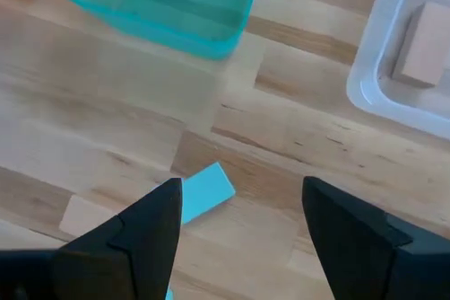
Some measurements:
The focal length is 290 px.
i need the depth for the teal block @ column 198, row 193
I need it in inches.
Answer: 9.3 in
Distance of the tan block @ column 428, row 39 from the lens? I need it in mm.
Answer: 229 mm
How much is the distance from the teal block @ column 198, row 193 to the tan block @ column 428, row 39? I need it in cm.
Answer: 22.1 cm
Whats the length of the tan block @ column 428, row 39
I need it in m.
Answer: 0.065 m
